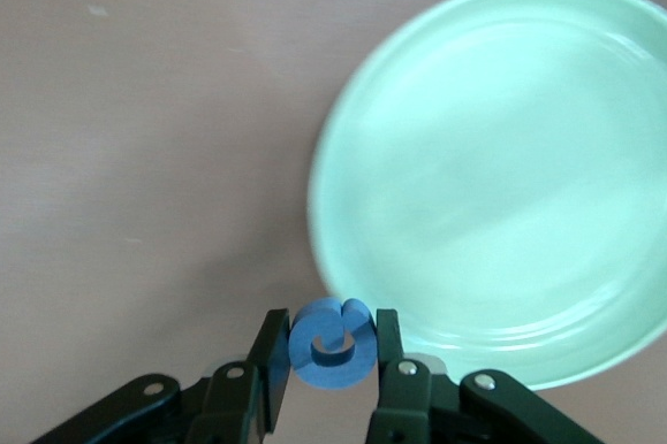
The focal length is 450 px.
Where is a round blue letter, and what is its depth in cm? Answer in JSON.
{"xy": [330, 347], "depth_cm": 15.0}
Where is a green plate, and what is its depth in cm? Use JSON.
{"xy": [532, 181], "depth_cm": 22.3}
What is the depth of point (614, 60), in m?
0.206
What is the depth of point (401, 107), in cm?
21.0
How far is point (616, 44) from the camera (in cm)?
20.1
